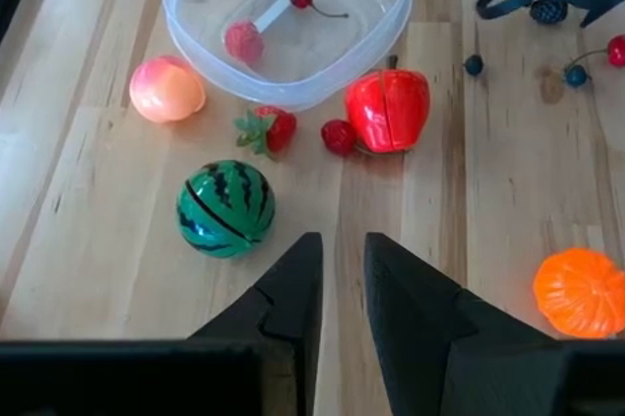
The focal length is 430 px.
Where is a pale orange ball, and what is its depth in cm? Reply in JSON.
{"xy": [167, 90], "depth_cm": 31.0}
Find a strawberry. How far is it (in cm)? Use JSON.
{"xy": [269, 124], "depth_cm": 30.4}
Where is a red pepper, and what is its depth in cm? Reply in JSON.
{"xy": [386, 100], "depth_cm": 28.1}
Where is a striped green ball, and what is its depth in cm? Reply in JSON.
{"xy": [226, 200], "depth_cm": 25.1}
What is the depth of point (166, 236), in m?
0.306
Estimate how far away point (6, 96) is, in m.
0.365
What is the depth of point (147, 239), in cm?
30.6
